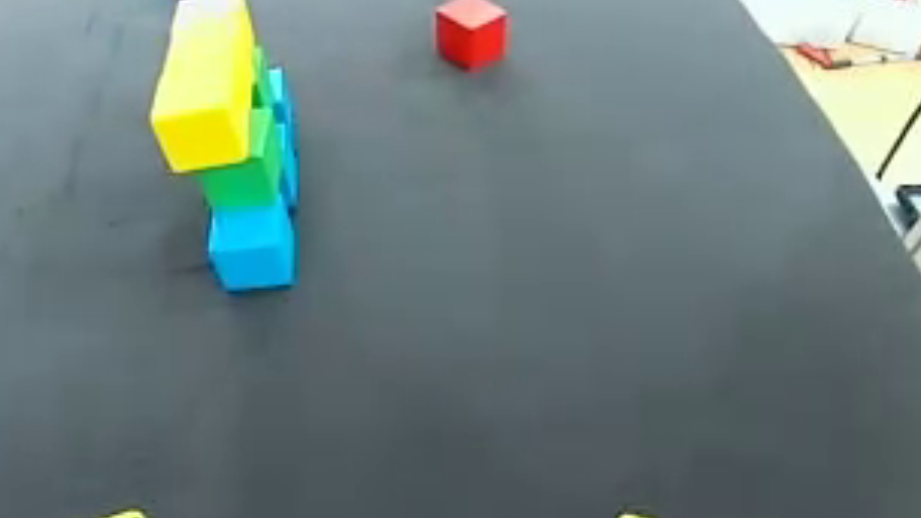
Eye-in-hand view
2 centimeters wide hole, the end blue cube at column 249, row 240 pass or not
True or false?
false
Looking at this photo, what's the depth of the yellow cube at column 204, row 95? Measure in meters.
0.227 meters
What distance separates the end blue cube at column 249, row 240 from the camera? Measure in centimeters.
26.1 centimeters
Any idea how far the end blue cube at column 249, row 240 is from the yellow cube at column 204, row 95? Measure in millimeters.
64 millimeters
